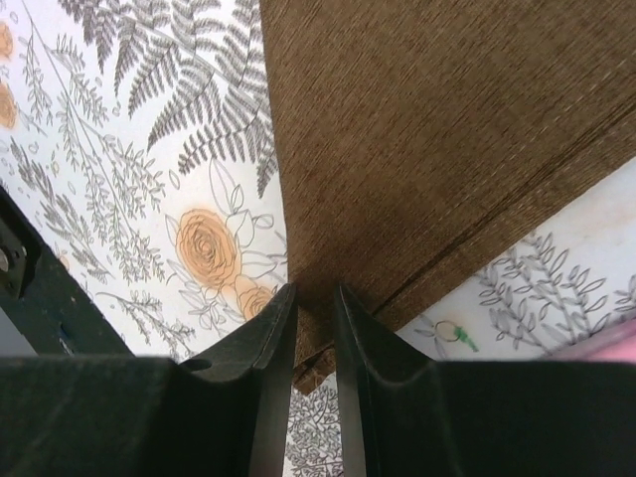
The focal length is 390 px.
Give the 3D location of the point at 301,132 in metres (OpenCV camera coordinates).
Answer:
(-0.006, -0.039, 0.138)

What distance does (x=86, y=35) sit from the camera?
0.182 m

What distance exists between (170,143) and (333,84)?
0.087 metres

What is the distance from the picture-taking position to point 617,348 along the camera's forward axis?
0.104m

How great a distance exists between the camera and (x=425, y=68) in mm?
113

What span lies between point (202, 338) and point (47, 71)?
16.4 centimetres

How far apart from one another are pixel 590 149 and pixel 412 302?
69mm

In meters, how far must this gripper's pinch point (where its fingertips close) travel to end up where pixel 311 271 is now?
0.009

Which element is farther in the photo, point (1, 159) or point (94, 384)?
point (1, 159)

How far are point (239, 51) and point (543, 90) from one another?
0.336ft

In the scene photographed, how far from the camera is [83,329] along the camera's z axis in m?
0.276

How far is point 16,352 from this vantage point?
0.356 metres

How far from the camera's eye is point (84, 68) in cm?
19.0

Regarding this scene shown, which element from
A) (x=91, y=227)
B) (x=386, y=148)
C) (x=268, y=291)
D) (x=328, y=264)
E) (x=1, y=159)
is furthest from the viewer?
(x=1, y=159)

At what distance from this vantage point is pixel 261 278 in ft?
0.567

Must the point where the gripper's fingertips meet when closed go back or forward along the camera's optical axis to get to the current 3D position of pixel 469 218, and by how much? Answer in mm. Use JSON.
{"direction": "back", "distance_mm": 30}

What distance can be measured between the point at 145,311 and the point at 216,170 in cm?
11.0

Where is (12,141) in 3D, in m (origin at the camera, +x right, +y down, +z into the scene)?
(-0.195, -0.064, 0.245)

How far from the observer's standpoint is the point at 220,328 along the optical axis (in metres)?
0.197

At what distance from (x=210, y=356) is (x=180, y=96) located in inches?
4.92

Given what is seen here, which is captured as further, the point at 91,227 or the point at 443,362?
the point at 91,227

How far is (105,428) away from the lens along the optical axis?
0.100 feet

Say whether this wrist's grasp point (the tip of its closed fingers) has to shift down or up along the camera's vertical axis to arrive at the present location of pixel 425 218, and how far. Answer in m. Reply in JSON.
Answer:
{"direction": "up", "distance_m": 0.027}

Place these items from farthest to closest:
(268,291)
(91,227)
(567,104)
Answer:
(91,227), (268,291), (567,104)

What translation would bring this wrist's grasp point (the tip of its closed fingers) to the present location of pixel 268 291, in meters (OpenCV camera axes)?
(-0.021, 0.002, 0.024)

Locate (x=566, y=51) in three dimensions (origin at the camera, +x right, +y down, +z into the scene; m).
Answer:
(0.062, -0.048, 0.096)

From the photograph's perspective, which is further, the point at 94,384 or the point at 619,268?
the point at 619,268
